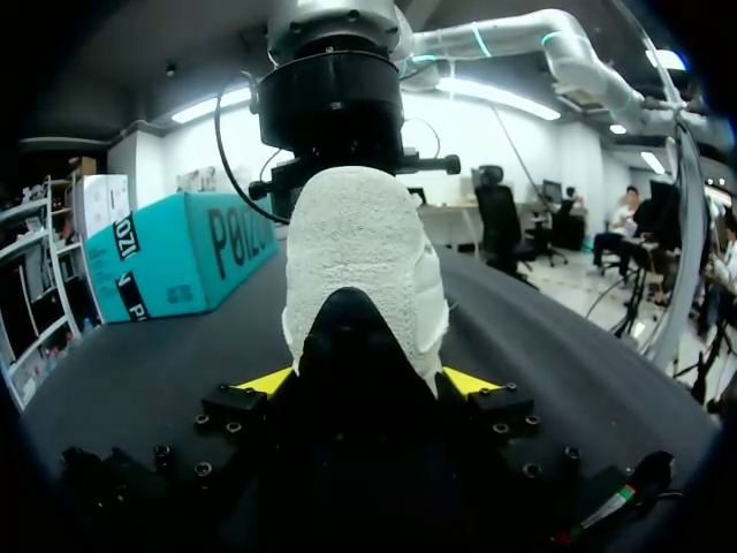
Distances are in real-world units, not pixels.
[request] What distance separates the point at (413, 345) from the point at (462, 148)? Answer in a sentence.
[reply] They're about 143.6 inches apart.
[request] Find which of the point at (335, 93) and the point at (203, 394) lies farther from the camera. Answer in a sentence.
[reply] The point at (203, 394) is deeper.
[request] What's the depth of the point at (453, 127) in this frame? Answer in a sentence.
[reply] I'd say 109.4 inches.
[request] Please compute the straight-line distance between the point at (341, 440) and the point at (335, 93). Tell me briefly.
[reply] Around 5.1 inches, point to point.
